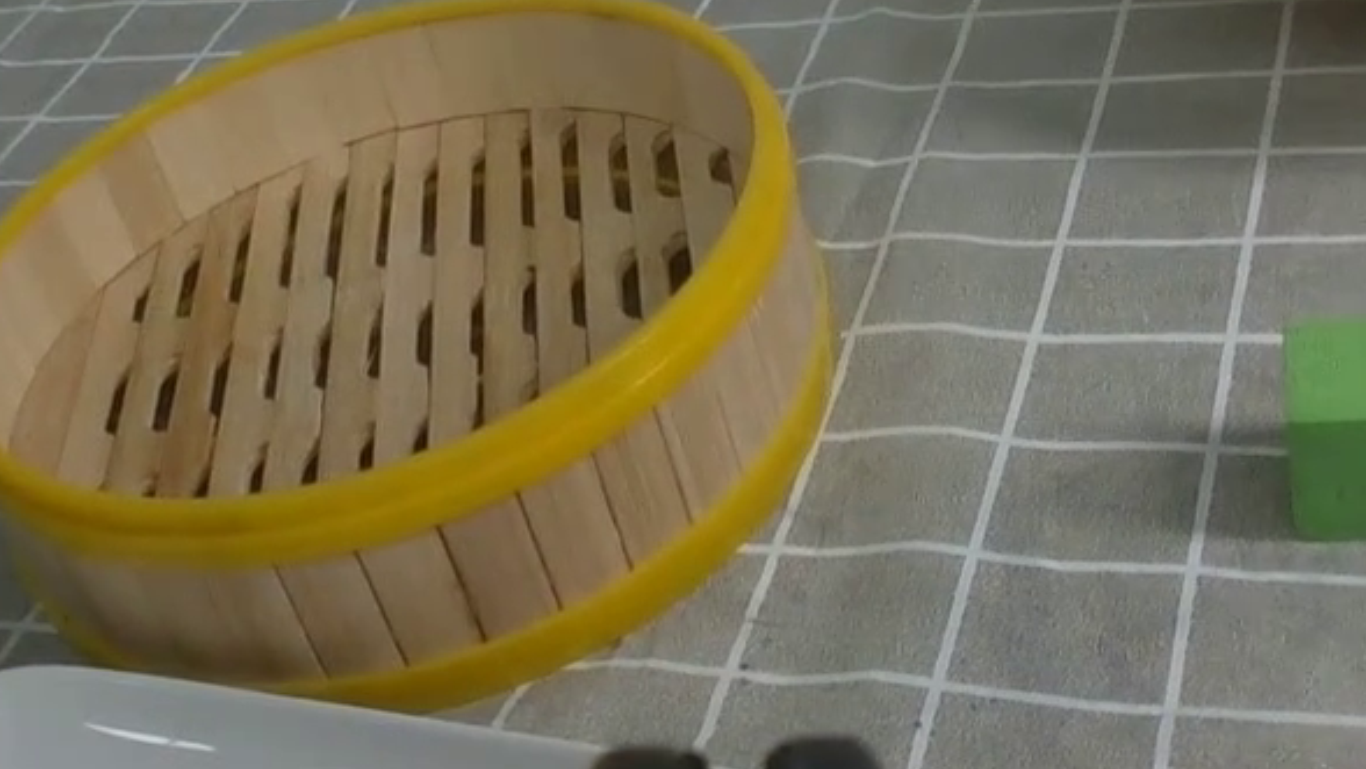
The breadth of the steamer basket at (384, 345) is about 20.1 cm.
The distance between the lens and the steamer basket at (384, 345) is 55.3 cm.
